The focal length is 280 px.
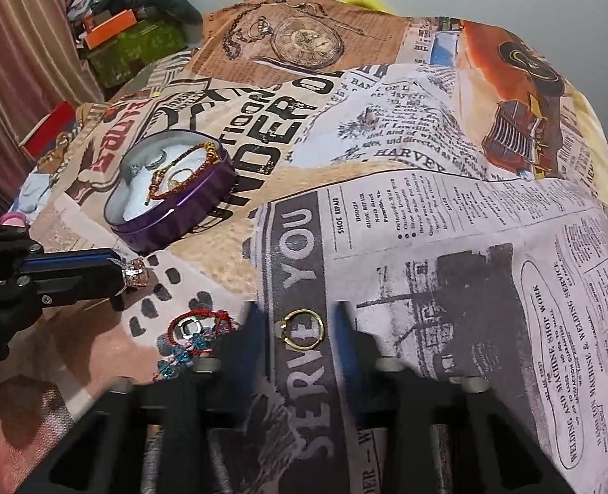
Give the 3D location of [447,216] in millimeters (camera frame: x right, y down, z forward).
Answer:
(77, -16, 139)

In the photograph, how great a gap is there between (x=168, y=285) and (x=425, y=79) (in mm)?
315

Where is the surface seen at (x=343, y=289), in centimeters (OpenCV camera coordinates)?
(1.8, 1.9, 12.8)

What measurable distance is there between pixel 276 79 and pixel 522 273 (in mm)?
422

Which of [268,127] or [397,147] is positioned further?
[268,127]

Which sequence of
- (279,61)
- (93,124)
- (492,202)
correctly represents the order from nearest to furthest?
(492,202) → (279,61) → (93,124)

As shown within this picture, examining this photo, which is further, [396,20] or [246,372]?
[396,20]

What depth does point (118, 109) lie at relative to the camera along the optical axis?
0.945 feet

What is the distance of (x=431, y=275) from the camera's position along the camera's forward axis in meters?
0.131

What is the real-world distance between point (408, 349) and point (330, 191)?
8.9cm

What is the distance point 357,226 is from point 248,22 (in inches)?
19.57

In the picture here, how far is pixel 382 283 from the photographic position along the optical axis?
12.9cm

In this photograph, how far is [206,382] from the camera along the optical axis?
70 mm

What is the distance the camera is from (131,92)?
810 millimetres

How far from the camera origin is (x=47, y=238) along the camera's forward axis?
0.193 metres

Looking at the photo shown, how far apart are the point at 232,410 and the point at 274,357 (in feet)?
0.156

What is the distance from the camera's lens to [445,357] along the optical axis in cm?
11.0

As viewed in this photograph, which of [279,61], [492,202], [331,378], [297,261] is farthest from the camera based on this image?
[279,61]

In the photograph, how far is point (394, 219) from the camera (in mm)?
135

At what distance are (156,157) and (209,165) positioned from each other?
0.072 metres

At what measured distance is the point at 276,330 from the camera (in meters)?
0.119

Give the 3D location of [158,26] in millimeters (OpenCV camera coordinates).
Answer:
(-787, -1214, 1061)

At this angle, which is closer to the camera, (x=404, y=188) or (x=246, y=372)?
(x=246, y=372)
